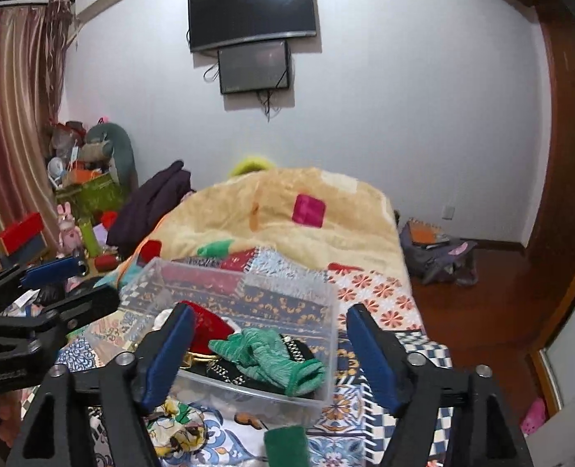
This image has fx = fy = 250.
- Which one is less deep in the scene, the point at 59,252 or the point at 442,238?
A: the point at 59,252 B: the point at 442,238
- A
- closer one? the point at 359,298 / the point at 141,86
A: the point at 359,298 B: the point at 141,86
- A
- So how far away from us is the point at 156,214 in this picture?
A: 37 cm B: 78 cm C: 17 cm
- B
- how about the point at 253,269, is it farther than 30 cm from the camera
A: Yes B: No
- A
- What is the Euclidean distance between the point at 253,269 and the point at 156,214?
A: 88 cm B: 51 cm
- B
